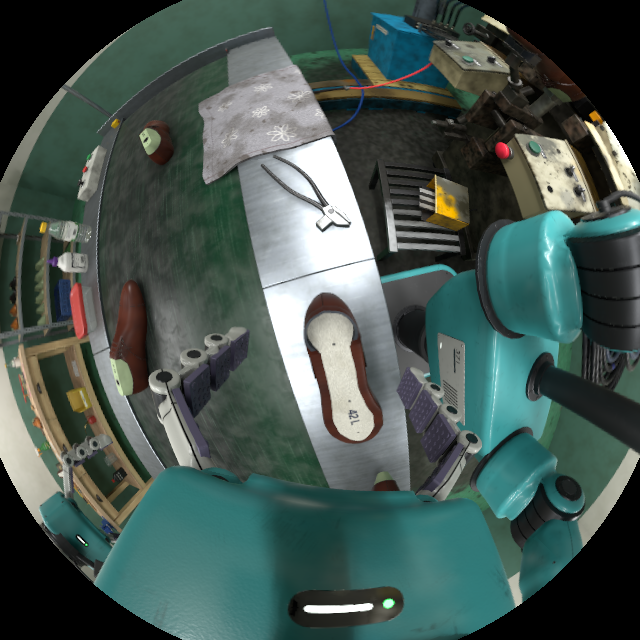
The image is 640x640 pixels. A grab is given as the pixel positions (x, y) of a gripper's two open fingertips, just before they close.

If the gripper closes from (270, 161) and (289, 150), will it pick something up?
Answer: No

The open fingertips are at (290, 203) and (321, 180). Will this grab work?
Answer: Yes

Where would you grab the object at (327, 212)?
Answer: [[288, 200], [319, 179]]

